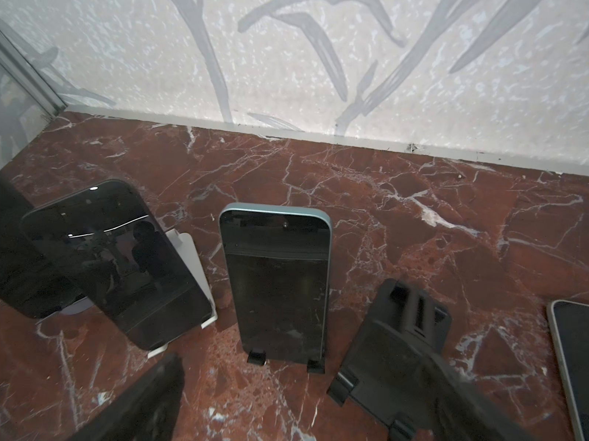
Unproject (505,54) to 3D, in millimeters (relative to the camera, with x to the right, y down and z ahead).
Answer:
(242, -178, 283)

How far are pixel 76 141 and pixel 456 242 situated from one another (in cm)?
61.1

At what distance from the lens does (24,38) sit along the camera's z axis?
0.434 metres

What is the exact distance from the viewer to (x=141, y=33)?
376 mm

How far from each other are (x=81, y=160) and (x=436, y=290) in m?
0.549

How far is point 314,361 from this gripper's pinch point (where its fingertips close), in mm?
147

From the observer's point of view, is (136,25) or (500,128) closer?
(500,128)

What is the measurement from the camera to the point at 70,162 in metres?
0.416

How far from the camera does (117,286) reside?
0.668ft

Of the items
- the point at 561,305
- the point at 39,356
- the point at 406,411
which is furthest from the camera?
the point at 39,356

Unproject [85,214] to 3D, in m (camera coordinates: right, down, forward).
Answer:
(-0.146, -0.004, 0.176)

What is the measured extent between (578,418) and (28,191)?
69.6 cm

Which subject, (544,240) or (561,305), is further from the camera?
(544,240)

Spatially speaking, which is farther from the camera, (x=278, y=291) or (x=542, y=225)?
(x=542, y=225)

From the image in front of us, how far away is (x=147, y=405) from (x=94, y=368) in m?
0.257

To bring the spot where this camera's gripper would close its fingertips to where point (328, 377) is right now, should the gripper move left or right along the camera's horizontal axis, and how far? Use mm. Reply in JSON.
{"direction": "right", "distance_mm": 32}

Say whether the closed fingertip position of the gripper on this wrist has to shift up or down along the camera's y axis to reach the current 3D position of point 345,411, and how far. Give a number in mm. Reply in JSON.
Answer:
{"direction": "down", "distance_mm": 106}

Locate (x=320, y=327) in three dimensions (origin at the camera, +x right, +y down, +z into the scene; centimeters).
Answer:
(2.1, 7.9, 19.6)

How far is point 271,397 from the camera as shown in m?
0.227

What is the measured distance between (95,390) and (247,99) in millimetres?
402

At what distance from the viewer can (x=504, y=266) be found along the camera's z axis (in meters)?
0.269

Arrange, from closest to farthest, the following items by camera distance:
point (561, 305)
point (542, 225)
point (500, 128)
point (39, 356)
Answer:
1. point (561, 305)
2. point (39, 356)
3. point (542, 225)
4. point (500, 128)

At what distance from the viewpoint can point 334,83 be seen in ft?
1.177

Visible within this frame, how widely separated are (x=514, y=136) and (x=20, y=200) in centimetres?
56.3

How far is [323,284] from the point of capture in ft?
0.556

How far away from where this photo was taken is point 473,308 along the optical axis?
25.0cm

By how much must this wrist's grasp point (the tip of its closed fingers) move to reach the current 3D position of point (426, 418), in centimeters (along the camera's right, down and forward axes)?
(8.9, 7.4, 7.1)
